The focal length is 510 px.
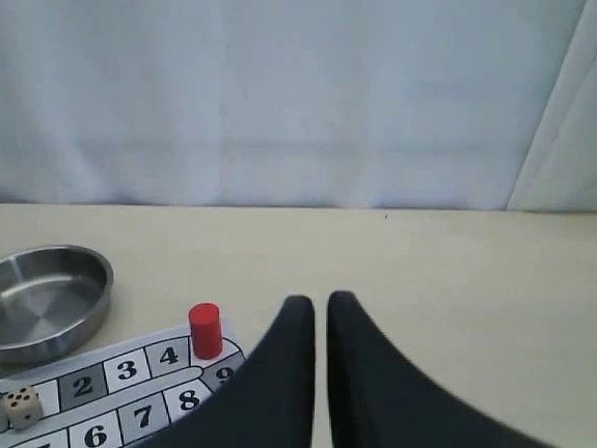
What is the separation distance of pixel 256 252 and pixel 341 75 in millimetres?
280

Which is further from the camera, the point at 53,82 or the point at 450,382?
the point at 53,82

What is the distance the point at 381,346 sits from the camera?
0.293 ft

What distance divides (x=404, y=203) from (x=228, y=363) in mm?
417

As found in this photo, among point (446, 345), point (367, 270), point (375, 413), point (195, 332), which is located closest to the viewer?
point (375, 413)

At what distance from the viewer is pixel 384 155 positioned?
2.606 ft

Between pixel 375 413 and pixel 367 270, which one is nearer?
pixel 375 413

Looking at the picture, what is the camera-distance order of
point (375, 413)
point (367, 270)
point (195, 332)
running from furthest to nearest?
point (367, 270) → point (195, 332) → point (375, 413)

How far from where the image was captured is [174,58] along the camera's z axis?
2.312ft

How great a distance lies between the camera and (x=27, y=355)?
0.549 metres

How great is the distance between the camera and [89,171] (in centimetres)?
82.0

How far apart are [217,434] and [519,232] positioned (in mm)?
816

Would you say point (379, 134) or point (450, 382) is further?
point (379, 134)

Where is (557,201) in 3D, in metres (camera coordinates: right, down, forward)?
(0.418, -0.036, 0.832)

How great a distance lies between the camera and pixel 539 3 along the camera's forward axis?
25.70 inches

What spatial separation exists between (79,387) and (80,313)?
0.114m

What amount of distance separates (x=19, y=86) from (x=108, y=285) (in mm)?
341

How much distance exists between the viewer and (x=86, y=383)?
0.556 m

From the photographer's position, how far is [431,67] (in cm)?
70.7

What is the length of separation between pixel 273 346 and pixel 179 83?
694 millimetres

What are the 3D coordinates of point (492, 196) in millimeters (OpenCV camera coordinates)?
(317, -45, 837)

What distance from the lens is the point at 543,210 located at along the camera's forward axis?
841mm

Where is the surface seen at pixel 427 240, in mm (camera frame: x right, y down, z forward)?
(196, 24, 779)
